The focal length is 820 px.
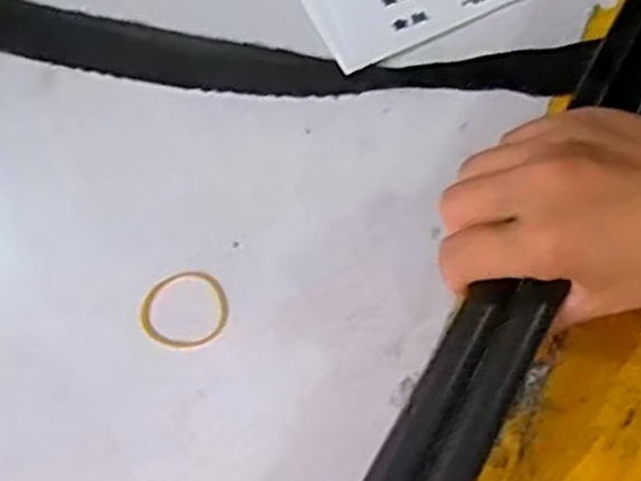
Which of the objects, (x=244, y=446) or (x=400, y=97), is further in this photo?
(x=400, y=97)

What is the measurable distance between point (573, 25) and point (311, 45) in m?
0.14

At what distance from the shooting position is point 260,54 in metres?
0.45

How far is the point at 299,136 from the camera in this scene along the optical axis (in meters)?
0.43

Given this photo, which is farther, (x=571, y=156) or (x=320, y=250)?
(x=320, y=250)

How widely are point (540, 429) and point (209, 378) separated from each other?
15.3 centimetres

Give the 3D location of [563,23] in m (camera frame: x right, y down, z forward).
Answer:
(0.129, -0.115, 0.424)

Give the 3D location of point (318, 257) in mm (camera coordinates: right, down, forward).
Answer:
(0, 8, 401)

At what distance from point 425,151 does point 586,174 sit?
0.14 meters

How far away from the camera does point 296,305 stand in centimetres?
39.2

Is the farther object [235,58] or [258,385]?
[235,58]

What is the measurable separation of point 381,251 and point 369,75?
0.329 feet

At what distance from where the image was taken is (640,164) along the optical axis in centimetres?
27.8

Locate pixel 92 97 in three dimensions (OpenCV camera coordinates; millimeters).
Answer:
(-117, -74, 460)

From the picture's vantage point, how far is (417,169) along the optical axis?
0.41 meters

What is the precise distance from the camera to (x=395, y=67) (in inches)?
17.11

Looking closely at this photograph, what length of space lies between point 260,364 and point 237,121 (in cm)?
13.1

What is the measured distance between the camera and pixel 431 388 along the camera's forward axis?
31.6cm

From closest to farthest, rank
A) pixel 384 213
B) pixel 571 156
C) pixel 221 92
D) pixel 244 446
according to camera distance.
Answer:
pixel 571 156, pixel 244 446, pixel 384 213, pixel 221 92

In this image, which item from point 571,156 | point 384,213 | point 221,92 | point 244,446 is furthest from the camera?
point 221,92

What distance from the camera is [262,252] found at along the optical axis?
1.337ft

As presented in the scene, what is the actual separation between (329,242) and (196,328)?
7.5 cm

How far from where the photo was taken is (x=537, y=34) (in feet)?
1.39
